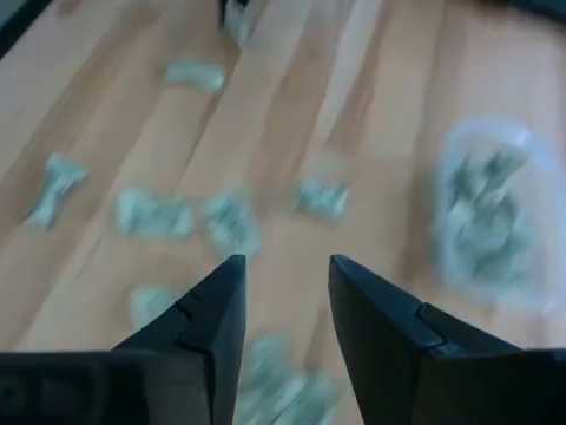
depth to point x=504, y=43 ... 17.4 inches
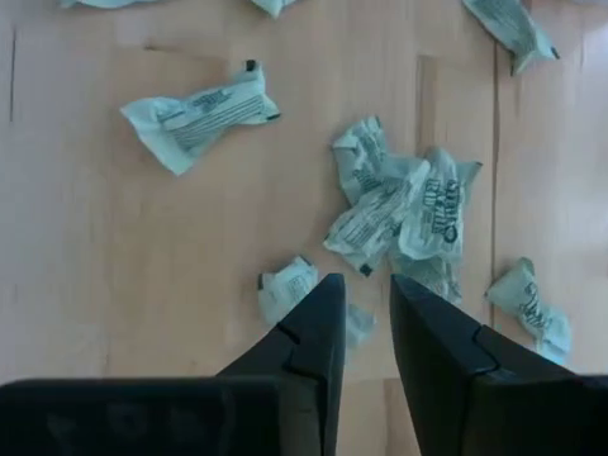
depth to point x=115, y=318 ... 6.6 inches
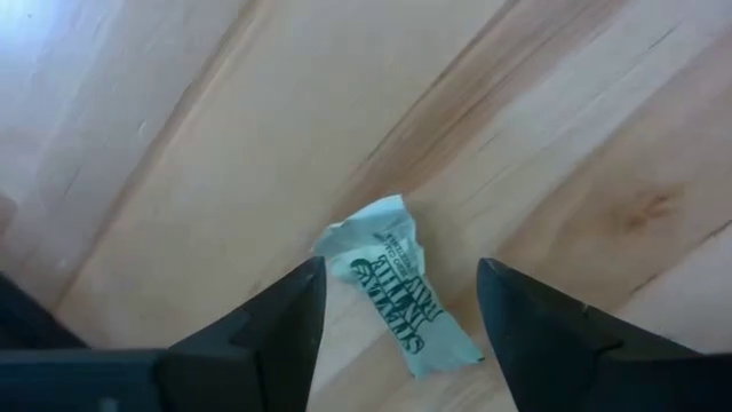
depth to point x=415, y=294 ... 4.5 inches
